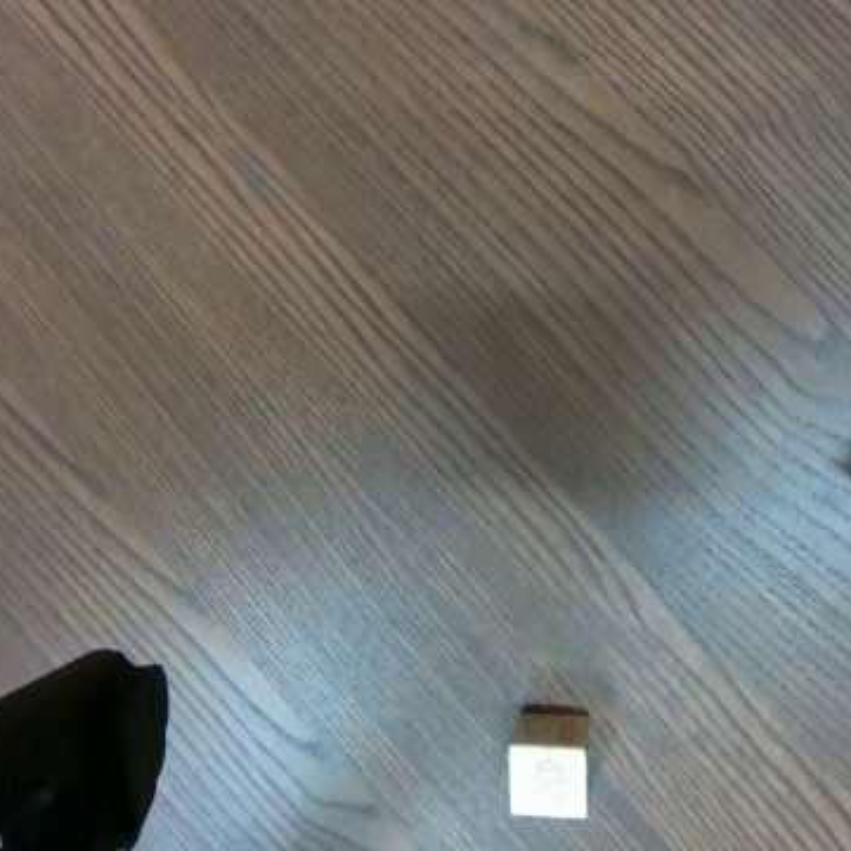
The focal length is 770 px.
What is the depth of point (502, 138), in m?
0.31
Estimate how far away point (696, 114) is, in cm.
29.8
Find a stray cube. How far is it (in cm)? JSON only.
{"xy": [547, 752], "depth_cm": 30.1}
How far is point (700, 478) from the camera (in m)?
0.31
